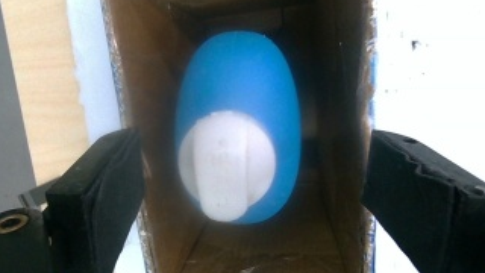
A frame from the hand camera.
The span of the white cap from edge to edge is 1 inch.
